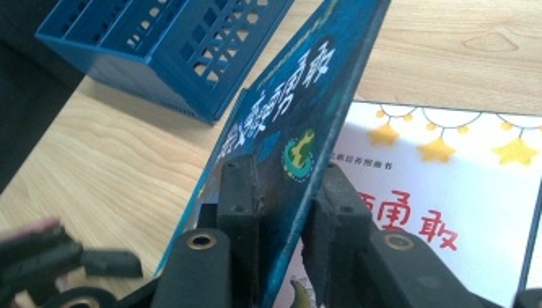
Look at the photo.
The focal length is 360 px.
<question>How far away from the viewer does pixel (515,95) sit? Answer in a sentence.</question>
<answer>The camera is separated from pixel (515,95) by 21.8 cm.</answer>
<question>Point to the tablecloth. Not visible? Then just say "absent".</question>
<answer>absent</answer>
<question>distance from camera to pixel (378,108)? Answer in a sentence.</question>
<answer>From the viewpoint of this photo, pixel (378,108) is 25.4 cm away.</answer>
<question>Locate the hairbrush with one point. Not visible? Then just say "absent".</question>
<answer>absent</answer>
